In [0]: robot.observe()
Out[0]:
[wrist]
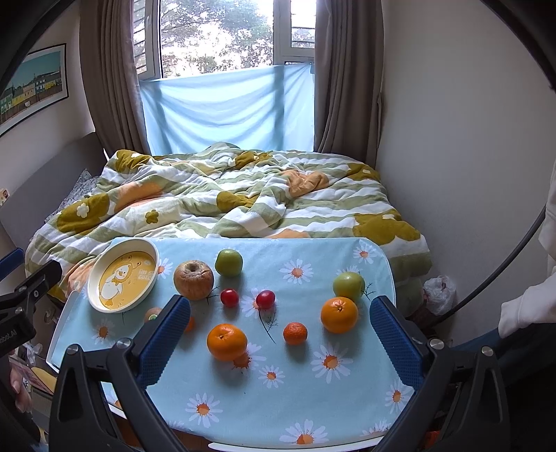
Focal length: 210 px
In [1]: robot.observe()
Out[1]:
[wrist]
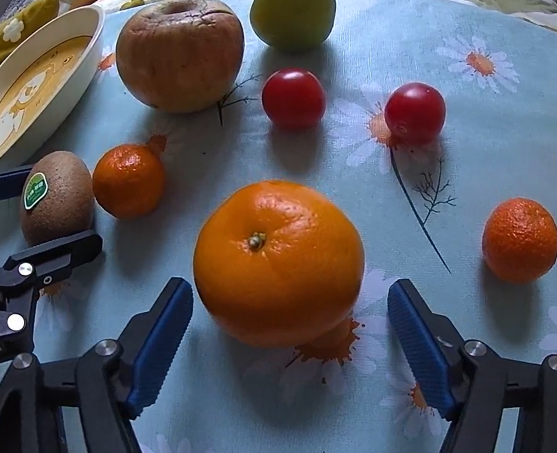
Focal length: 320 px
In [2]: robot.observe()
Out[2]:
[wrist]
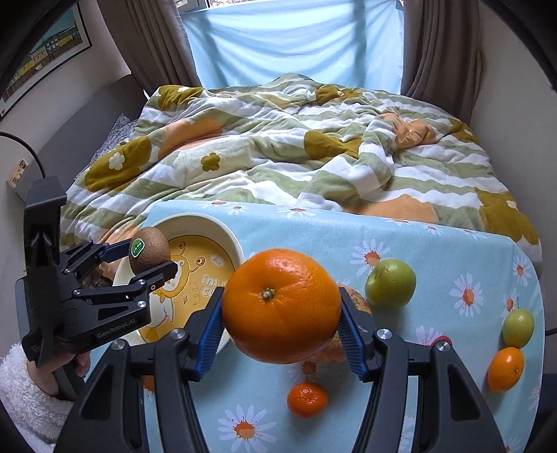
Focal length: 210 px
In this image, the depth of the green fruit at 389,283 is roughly 172 mm.
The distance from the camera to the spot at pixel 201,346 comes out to 72 mm.
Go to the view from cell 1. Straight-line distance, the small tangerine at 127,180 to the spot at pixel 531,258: 172 mm.
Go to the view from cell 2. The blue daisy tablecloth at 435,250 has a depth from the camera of 223 mm.
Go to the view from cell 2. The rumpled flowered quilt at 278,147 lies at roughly 609 mm from the camera.
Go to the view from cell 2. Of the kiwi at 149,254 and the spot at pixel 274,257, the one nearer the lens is the spot at pixel 274,257.
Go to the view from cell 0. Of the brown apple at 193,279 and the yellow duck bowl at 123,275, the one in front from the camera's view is the brown apple.
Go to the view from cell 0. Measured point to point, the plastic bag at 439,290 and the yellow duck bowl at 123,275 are 1000 mm apart.
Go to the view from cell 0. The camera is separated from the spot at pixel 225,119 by 1365 mm.
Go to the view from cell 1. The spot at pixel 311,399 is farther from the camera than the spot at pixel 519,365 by 49 mm.
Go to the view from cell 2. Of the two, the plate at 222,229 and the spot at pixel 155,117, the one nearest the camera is the plate at 222,229.
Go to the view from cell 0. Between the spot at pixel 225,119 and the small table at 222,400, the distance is 1613 mm.
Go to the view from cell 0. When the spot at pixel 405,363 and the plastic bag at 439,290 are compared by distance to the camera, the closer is the spot at pixel 405,363.
